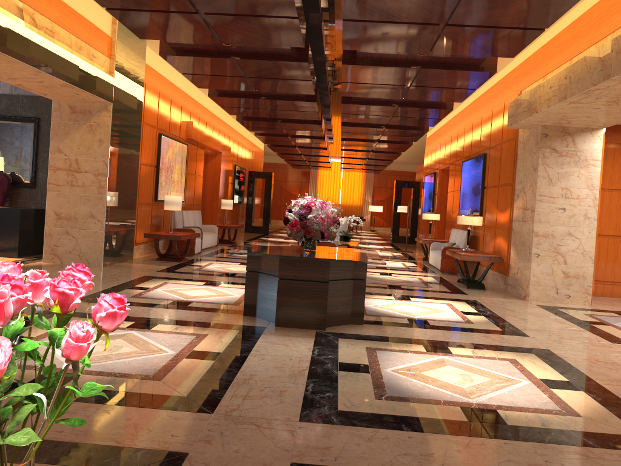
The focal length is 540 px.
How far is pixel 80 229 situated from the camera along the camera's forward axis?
902cm

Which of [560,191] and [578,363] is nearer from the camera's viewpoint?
[578,363]

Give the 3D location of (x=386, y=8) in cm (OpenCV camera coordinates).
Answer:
(76, -204, 541)

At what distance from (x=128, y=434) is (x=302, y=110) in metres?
9.32

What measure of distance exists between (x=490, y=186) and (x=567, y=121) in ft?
10.1

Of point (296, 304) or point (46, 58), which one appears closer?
point (296, 304)

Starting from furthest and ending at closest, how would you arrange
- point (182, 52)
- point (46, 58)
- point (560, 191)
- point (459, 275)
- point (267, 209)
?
point (267, 209) > point (459, 275) > point (560, 191) > point (182, 52) > point (46, 58)

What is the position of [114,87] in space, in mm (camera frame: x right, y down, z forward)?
(-3278, -2074, 9005)

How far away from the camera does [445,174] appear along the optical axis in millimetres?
16481

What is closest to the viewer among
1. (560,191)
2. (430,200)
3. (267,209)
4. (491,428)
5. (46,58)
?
(491,428)

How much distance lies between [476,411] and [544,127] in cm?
601

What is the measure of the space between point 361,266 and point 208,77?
480 cm

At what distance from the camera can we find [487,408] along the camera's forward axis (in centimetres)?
355

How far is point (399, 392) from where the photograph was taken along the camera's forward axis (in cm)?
374

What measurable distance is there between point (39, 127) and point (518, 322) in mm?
8931

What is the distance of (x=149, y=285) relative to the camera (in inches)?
294

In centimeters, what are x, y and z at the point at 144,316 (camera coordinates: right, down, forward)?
(-172, 108, 555)

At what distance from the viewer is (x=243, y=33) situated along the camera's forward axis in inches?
256

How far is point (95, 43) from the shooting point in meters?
8.38

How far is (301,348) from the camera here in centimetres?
471

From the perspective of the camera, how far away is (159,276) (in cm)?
838

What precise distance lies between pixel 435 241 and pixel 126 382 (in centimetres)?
1035

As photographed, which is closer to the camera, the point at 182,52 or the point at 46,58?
the point at 46,58
